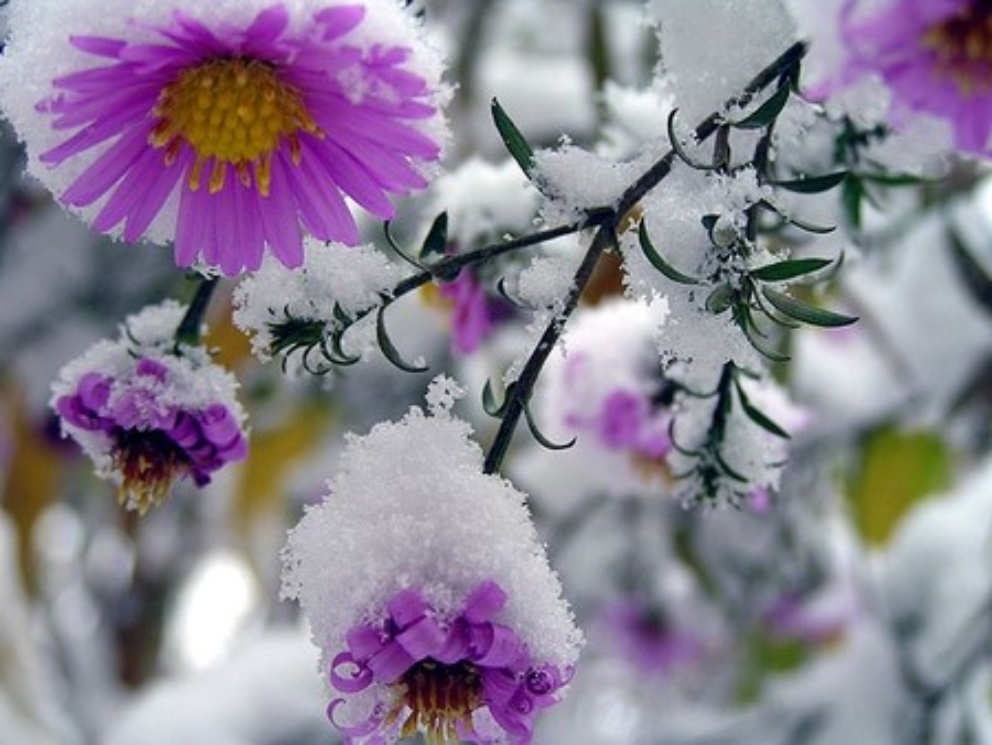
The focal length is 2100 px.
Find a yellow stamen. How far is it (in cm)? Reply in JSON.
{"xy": [232, 120], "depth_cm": 17.0}
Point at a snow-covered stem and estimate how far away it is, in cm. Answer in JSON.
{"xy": [609, 241], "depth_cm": 16.5}
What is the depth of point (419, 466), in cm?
16.3
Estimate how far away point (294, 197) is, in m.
0.170
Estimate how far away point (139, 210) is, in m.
0.169
